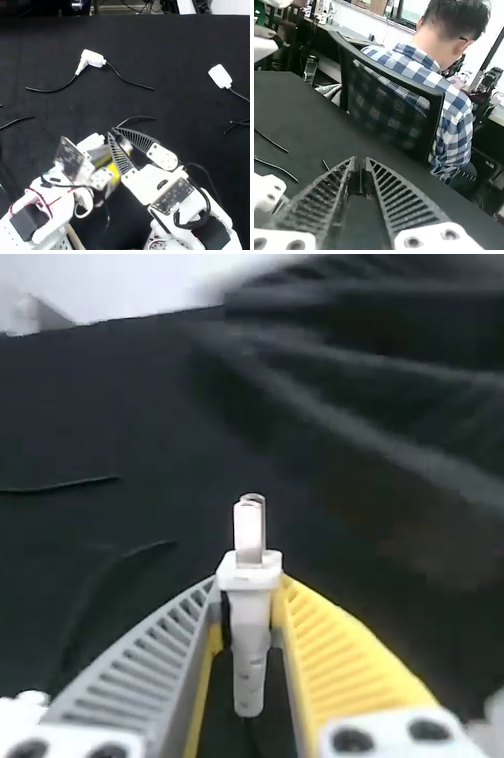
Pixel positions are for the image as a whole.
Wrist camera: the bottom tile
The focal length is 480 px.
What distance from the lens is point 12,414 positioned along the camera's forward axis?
390 mm

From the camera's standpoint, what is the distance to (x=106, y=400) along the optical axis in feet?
1.399

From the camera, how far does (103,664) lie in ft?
0.302

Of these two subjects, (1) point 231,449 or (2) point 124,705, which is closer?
(2) point 124,705

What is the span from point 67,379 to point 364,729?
437mm

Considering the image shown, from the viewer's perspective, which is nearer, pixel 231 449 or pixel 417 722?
pixel 417 722

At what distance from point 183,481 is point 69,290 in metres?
1.022

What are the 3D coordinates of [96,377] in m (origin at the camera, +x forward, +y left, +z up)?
(0.451, 0.145, 0.120)

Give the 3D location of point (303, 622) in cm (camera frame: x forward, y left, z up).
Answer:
(10.7, -1.1, -2.6)

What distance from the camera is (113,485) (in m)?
0.351

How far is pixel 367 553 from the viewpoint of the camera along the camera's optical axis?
343mm

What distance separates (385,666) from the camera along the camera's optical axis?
9.0cm

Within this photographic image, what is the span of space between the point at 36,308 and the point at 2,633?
4.065 ft

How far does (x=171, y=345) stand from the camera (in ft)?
1.703

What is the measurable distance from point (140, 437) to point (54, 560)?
0.457 feet

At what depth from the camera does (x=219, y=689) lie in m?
0.255

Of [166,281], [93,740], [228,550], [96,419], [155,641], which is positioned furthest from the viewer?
[166,281]
